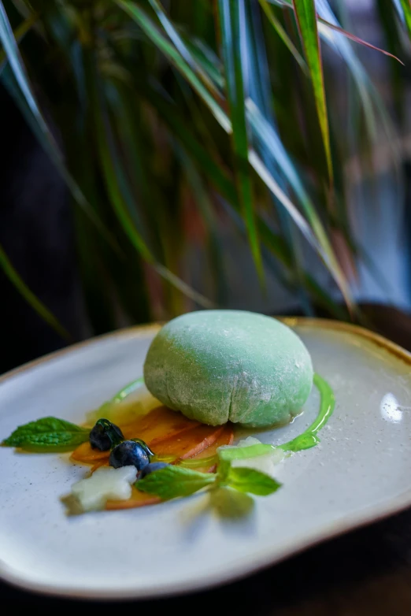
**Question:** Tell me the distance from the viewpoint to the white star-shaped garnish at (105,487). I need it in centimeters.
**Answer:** 26.3 cm

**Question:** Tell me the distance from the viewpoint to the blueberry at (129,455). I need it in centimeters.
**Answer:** 27.3 cm

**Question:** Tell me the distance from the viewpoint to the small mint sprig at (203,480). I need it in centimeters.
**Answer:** 26.1 cm

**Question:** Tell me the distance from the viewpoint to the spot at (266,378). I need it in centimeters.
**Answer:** 29.3 cm

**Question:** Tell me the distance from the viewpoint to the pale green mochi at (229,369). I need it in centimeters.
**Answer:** 29.1 cm

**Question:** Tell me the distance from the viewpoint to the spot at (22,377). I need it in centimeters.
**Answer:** 33.7 cm

